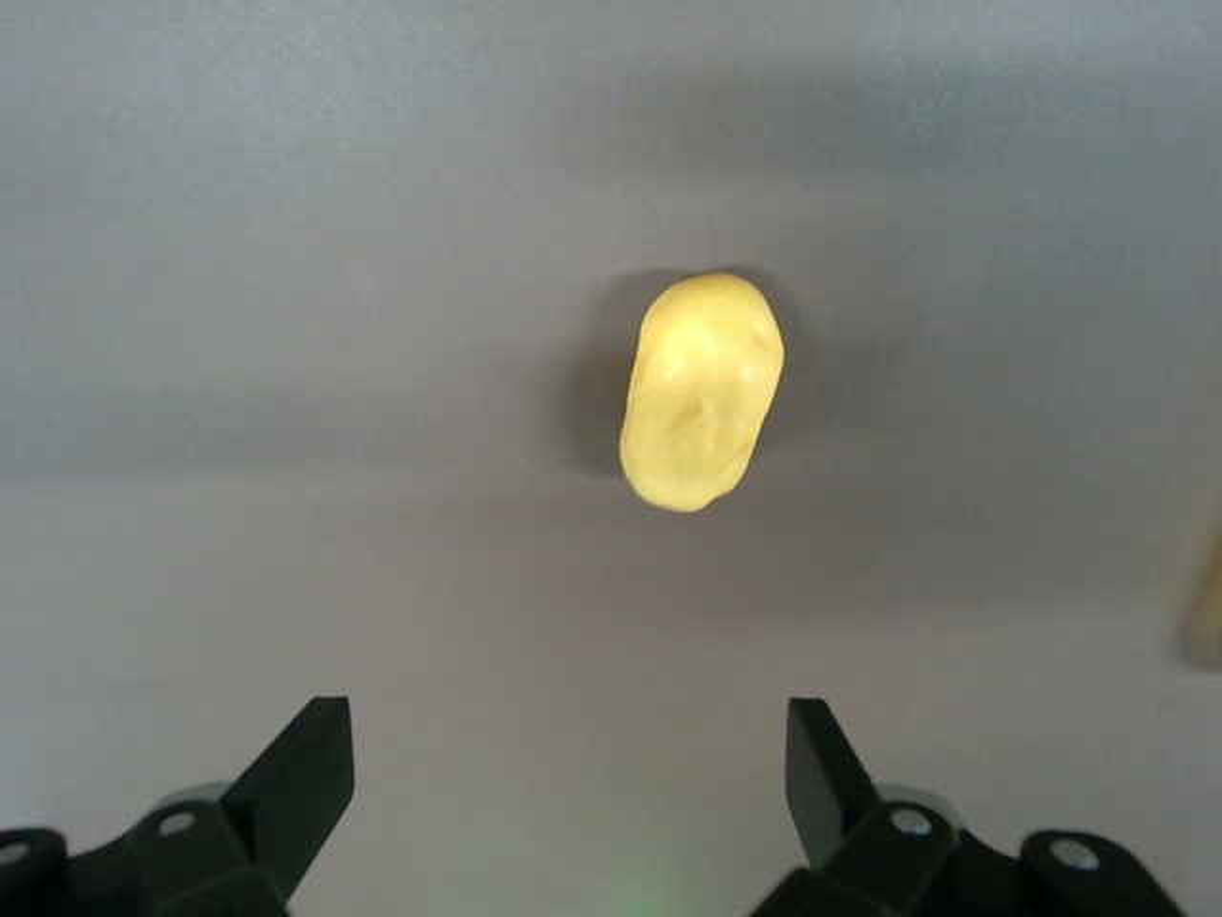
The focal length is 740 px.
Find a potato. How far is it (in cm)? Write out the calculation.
Position in the image: (699, 388)
Endpoints: (678, 510), (727, 274)
Apparent span = √((727 − 678)² + (510 − 274)²) = 241 px
Actual span ≈ 9.1 cm
Depth = focal length × actual span ÷ apparent span = 740 × 9.1 ÷ 241 = 27.9 cm
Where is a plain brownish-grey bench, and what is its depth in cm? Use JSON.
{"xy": [285, 381], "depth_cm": 30.9}
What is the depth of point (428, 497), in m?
0.336
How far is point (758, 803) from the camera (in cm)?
43.4
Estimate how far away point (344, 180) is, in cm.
27.4
